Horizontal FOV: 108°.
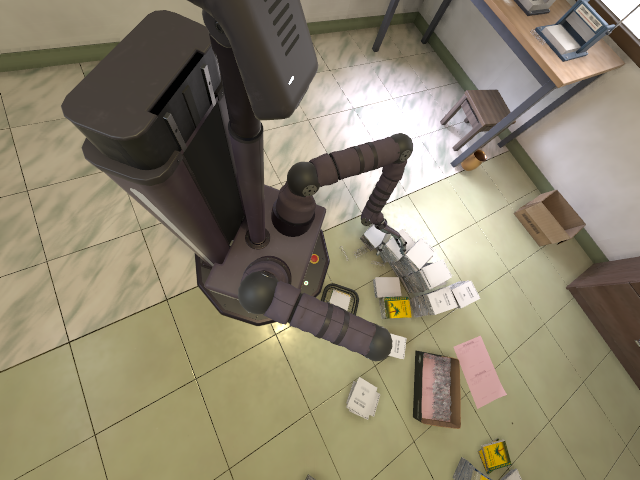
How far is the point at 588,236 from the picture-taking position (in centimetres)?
181.9

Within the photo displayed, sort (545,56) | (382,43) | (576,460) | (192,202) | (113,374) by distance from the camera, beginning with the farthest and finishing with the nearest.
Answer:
(382,43)
(576,460)
(545,56)
(113,374)
(192,202)

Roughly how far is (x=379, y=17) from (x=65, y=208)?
2.762 m

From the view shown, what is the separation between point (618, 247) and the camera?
1705mm

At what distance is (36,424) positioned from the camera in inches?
36.75

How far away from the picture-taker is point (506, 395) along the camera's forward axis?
54.24 inches

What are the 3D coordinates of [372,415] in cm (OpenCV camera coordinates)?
(26.5, 88.5, 118.2)

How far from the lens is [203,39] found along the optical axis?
34.4 centimetres

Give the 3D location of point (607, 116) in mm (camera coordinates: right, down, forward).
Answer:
(1859, -799, 1517)

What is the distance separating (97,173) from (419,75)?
2.526 meters

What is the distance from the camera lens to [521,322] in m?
1.551

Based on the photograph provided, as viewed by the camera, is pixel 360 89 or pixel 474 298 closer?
pixel 474 298

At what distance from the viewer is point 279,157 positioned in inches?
60.78

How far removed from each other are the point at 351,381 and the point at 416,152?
1.642 m

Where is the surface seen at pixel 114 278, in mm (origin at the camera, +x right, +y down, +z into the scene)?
(-1000, 187, 1141)

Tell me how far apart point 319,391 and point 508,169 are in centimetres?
224.2

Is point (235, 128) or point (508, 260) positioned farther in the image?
point (508, 260)

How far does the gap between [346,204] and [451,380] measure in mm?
1193

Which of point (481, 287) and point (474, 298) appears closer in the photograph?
point (474, 298)

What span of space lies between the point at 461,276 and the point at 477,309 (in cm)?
22.3

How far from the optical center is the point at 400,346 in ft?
4.061

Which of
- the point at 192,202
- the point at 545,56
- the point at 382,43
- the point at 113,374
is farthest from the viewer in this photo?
the point at 382,43

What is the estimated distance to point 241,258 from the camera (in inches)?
32.72
